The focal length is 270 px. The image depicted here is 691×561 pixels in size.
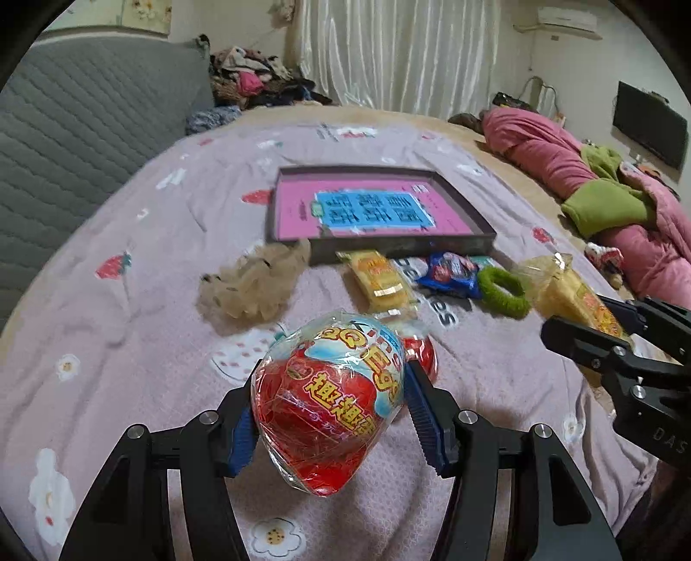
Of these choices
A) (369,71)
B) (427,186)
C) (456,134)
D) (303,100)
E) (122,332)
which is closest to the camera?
(122,332)

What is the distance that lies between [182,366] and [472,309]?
279 mm

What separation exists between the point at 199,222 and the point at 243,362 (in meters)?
0.251

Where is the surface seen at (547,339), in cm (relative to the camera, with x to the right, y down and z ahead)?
(10.9, 2.3, 10.9)

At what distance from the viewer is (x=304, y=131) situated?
2.300 feet

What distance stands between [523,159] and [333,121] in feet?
2.462

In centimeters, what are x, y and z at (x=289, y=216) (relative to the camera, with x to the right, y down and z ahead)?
(-7.5, -11.4, 36.4)

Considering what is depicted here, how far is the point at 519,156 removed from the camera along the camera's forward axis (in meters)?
0.719

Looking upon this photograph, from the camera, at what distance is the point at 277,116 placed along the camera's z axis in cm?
102.4

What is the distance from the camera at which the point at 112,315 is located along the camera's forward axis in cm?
21.0

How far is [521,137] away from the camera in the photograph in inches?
26.59

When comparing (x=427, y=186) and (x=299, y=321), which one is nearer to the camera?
(x=299, y=321)

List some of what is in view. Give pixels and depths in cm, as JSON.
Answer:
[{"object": "bed", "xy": [130, 328], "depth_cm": 20.5}, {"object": "blue wrapper", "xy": [451, 274], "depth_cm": 26.5}, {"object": "wrapped egg-shaped treat", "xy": [326, 401], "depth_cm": 7.4}, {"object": "beige scrunchie", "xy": [255, 283], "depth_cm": 21.0}]

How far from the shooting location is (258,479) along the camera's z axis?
13.6 centimetres

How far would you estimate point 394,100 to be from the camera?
6.803 feet

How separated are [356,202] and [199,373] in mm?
332

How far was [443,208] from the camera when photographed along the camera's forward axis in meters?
0.413

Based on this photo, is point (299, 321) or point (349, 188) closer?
point (299, 321)
